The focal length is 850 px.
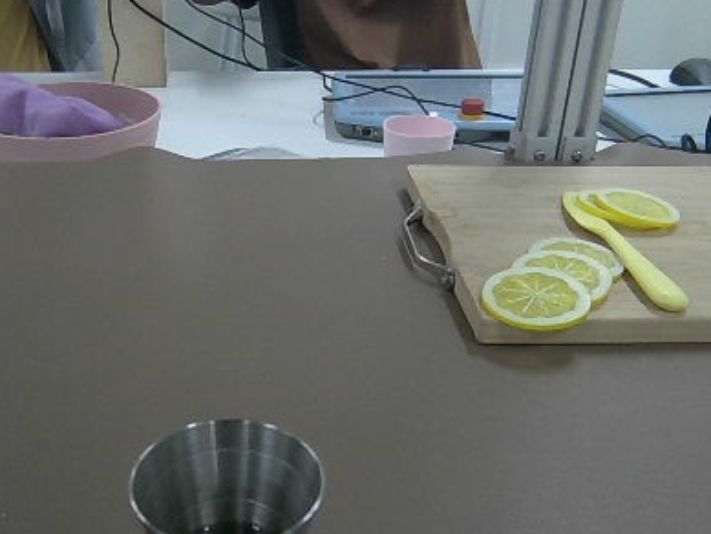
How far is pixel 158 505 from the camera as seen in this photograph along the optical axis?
214 millimetres

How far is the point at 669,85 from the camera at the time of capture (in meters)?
1.372

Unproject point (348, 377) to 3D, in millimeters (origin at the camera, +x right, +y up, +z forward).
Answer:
(-4, -58, 445)

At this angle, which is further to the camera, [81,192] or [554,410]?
[81,192]

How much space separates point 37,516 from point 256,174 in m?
0.399

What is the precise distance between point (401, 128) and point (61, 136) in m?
0.349

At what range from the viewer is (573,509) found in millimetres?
368

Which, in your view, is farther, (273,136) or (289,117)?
(289,117)

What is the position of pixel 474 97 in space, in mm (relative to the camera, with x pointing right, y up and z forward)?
(148, 212, 1094)

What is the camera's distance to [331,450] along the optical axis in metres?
0.391

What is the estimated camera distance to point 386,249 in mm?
582

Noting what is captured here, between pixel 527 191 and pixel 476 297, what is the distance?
0.173 m

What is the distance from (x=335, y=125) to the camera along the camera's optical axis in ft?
3.719

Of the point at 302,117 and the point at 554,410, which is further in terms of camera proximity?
the point at 302,117

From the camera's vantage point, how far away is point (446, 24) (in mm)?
1702

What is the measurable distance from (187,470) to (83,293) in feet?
1.022

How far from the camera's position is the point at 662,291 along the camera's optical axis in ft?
1.618

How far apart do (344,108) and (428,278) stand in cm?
61.7

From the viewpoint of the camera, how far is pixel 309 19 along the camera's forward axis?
1644 mm

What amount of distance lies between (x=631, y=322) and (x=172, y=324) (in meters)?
0.257

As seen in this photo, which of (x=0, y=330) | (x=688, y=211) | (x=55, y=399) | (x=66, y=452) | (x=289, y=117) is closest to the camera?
(x=66, y=452)

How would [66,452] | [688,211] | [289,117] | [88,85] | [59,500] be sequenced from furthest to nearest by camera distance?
[289,117] → [88,85] → [688,211] → [66,452] → [59,500]

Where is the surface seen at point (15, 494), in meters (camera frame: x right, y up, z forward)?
(-0.145, -0.097, 0.350)
